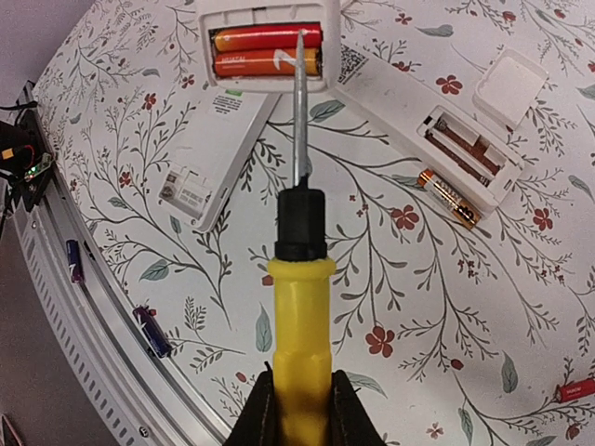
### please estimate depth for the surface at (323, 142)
About 201 millimetres.

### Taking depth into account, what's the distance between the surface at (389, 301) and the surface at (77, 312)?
Best guess: 282 millimetres.

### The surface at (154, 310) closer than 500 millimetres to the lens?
yep

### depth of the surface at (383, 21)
Approximately 203 millimetres.

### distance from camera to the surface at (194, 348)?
Looks like 206 millimetres.

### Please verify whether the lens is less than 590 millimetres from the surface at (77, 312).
yep

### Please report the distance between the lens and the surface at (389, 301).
About 173 millimetres from the camera.

